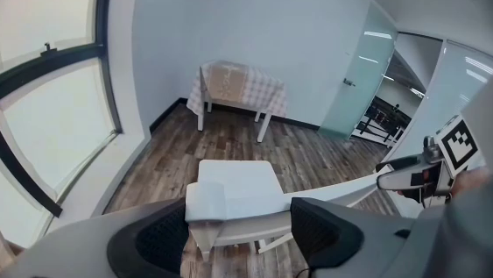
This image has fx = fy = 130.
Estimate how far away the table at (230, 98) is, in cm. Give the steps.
Physical size ≈ 92.2 cm
Endpoints: (190, 91), (285, 109)
Apparent size = √((285 − 190)² + (109 − 91)²) = 97 px
Depth = focal length × physical size ÷ apparent size = 130 × 92.2 ÷ 97 = 123.6 cm
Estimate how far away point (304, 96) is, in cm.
189.9
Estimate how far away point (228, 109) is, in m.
2.017
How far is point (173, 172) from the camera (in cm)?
99.1
